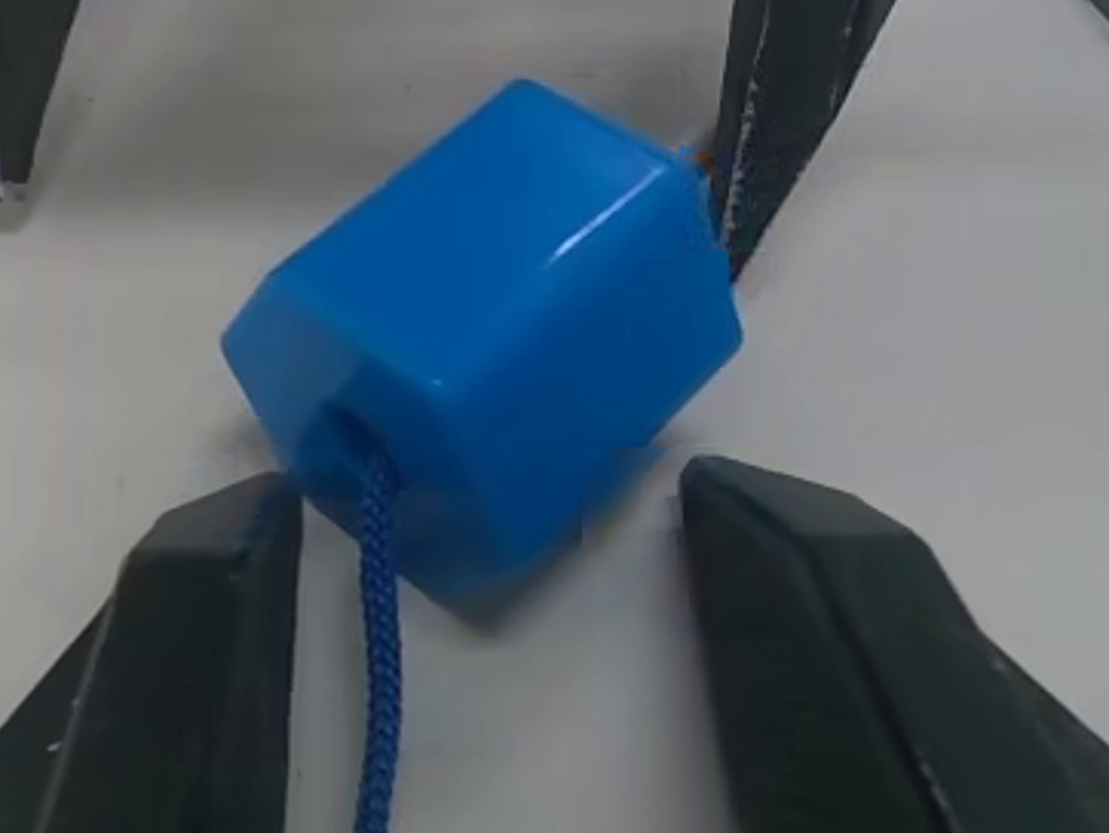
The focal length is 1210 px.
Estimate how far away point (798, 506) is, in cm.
8.4
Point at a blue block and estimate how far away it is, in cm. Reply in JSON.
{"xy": [503, 320], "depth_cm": 8.1}
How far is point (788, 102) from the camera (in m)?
0.104
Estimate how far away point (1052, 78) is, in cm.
13.8
